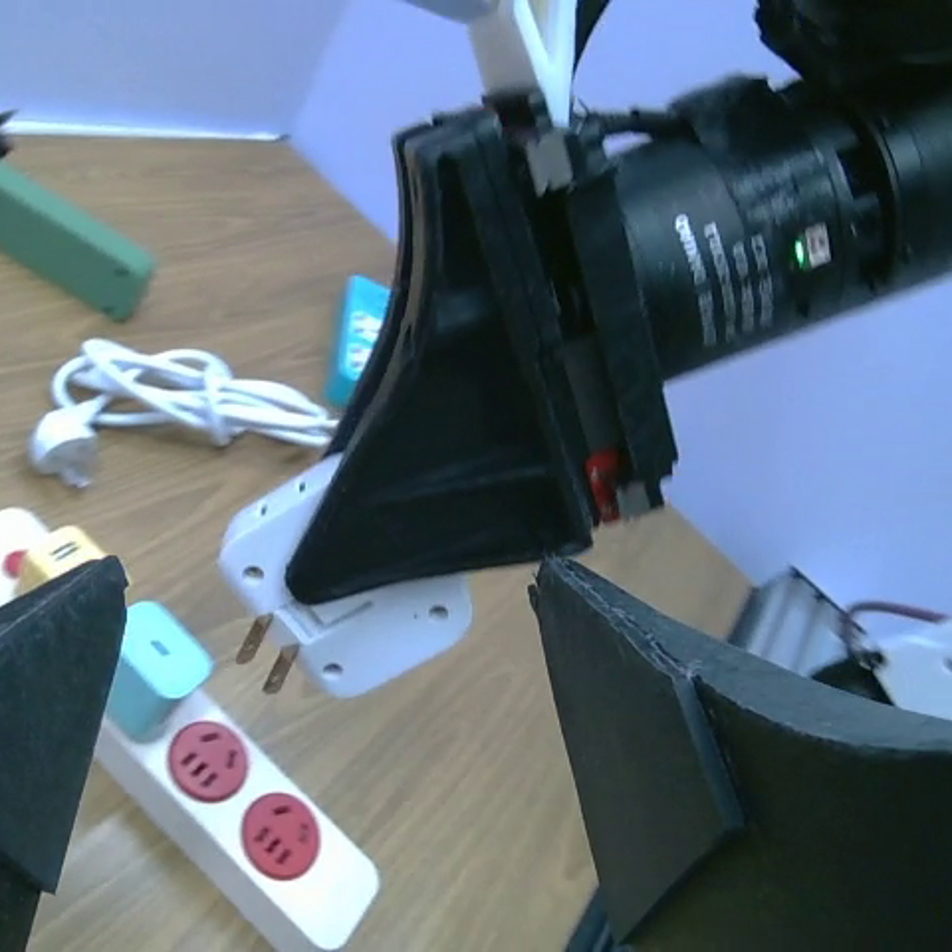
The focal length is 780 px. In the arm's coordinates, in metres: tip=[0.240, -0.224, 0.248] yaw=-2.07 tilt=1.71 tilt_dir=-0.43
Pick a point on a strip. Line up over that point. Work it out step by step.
Strip: at (227, 833)
Going straight down, the gripper lands at: (68, 947)
Offset right in the picture ≈ 0.049 m
Offset up in the picture ≈ 0.043 m
Picture right, in the arm's axes = (cos(yaw), sin(yaw)) = (cos(-2.07), sin(-2.07)) = (-0.479, -0.878)
Picture up, in the arm's axes = (-sin(yaw), cos(yaw)) = (0.878, -0.479)
Move = offset right × picture right + offset up × picture up = 0.049 × (-0.479, -0.878) + 0.043 × (0.878, -0.479) = (0.014, -0.064) m
Target = tip + move = (0.240, -0.224) + (0.014, -0.064) = (0.254, -0.288) m
Length of the move = √(0.014² + (-0.064)²) = 0.066 m
Lined up already (within 0.02 m)? 0.066 ≥ 0.02, so no
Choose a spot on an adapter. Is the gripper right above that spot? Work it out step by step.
Adapter: at (365, 615)
Going straight down, the gripper lands at: (68, 947)
Offset right in the picture ≈ 0.035 m
Offset up in the picture ≈ 0.040 m
Picture right, in the arm's axes = (cos(yaw), sin(yaw)) = (cos(-2.07), sin(-2.07)) = (-0.479, -0.878)
Picture up, in the arm's axes = (-sin(yaw), cos(yaw)) = (0.878, -0.479)
Move = offset right × picture right + offset up × picture up = 0.035 × (-0.479, -0.878) + 0.040 × (0.878, -0.479) = (0.018, -0.050) m
Target = tip + move = (0.240, -0.224) + (0.018, -0.050) = (0.258, -0.274) m
Length of the move = √(0.018² + (-0.050)²) = 0.053 m
Lined up (within 0.02 m)? 0.053 ≥ 0.02, so no
